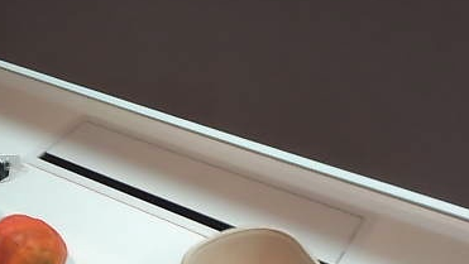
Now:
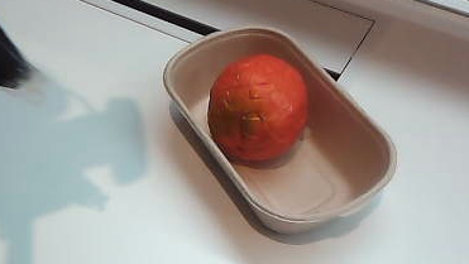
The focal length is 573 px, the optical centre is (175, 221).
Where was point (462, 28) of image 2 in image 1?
[447, 230]
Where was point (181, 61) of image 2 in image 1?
[197, 253]
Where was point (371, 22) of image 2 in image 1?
[360, 218]
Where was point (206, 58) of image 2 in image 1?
[220, 252]
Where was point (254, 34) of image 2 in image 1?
[264, 233]
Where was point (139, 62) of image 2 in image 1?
[155, 251]
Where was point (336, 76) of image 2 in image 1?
out of view
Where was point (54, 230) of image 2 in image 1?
out of view
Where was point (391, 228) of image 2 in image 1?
out of view
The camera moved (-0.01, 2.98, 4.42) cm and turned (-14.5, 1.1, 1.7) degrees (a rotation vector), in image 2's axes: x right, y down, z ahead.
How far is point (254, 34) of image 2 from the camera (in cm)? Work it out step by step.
Same point in image 1: (264, 233)
Lens distortion: small
Corrected for the turn = (264, 233) rotated by (14.5, -1.1, -1.7) degrees = (253, 83)
Disparity in y = 83 - 34 = 49 px
Pixels from centre = 83 - 221 = -138 px
Depth = (focal length · move down - pixels from centre · move ahead) / disparity = (573 · 2.98 - (-138) · 4.42) / 49 = (1707.54 - (-609.96)) / 49 = 2317.5 / 49 = 47.3 cm
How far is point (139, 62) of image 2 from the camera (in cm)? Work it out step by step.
Same point in image 1: (155, 251)
Lens distortion: small
Corrected for the turn = (155, 251) rotated by (14.5, -1.1, -1.7) degrees = (142, 105)
Disparity in y = 105 - 62 = 43 px
Pixels from centre = 105 - 221 = -116 px
Depth = (focal length · move down - pixels from centre · move ahead) / disparity = (573 · 2.98 - (-116) · 4.42) / 43 = (1707.54 - (-512.72)) / 43 = 2220.26 / 43 = 51.6 cm
